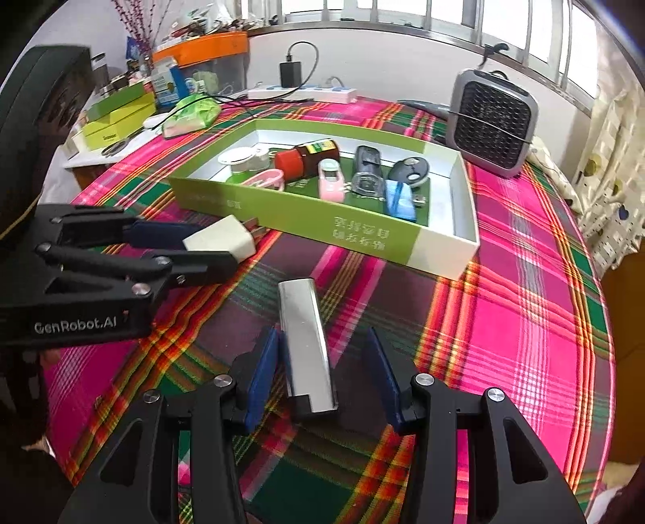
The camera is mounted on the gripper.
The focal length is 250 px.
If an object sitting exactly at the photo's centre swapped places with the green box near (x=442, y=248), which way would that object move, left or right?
Right.
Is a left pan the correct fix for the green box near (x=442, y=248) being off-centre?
No.
